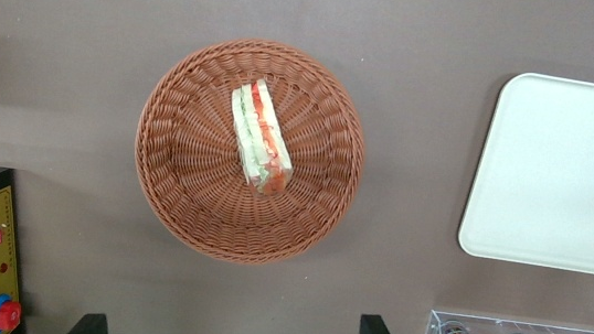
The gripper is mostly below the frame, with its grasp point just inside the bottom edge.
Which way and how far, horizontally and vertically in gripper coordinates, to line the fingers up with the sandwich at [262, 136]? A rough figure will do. Right by 0.01 meters and up by 0.05 meters.
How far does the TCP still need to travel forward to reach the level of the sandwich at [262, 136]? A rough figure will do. 0.35 meters.
